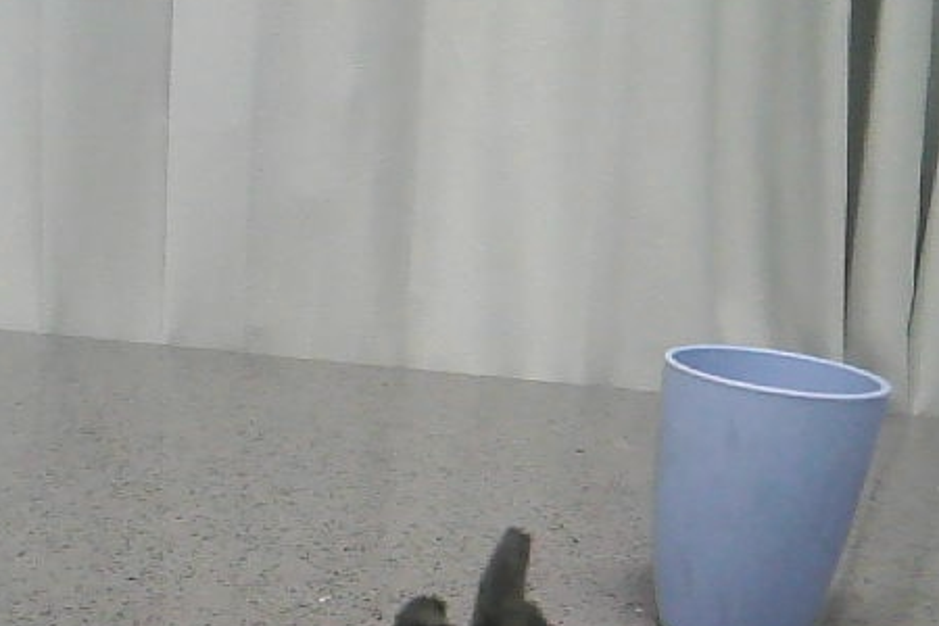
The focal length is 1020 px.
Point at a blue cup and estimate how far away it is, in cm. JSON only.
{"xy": [768, 432], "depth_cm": 33.5}
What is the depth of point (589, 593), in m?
0.42
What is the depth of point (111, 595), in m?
0.38
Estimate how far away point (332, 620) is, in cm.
37.7
